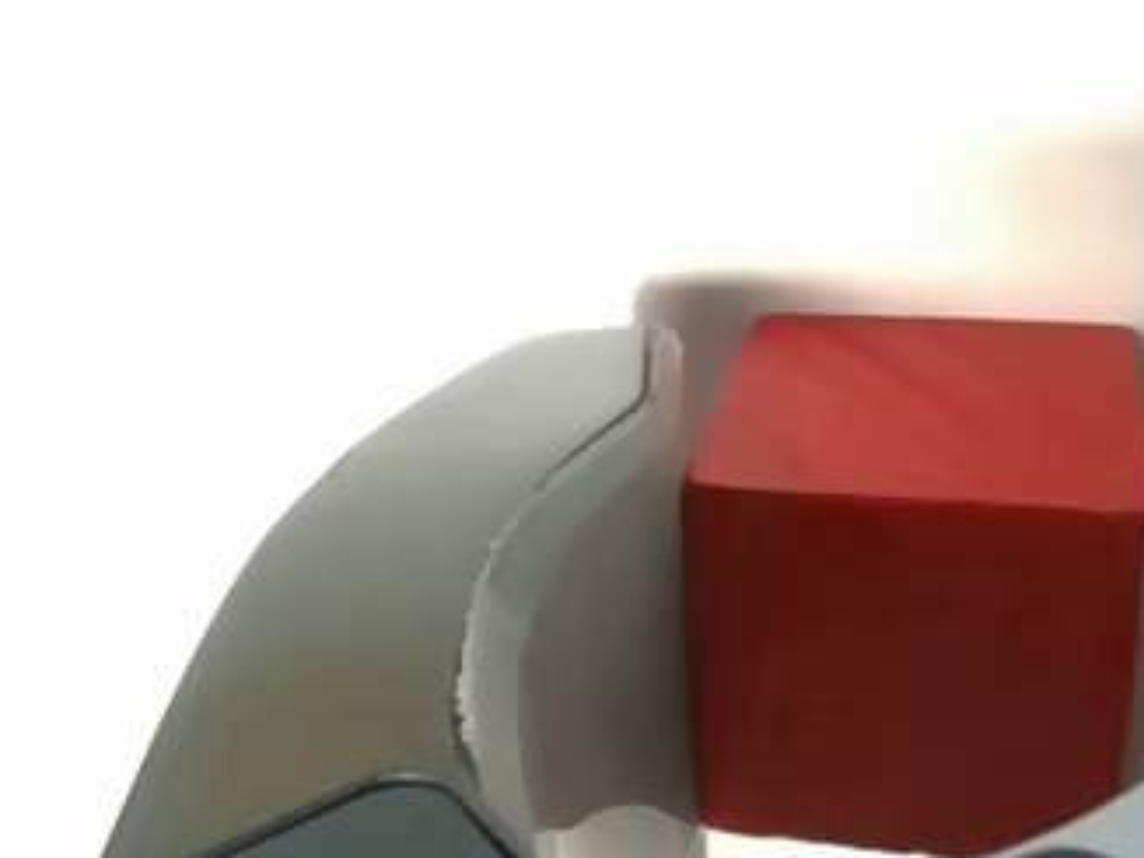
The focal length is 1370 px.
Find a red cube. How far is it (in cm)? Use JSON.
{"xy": [918, 576], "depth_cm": 11.5}
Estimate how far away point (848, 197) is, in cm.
14.3
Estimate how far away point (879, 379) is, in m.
0.132
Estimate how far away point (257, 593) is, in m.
0.089
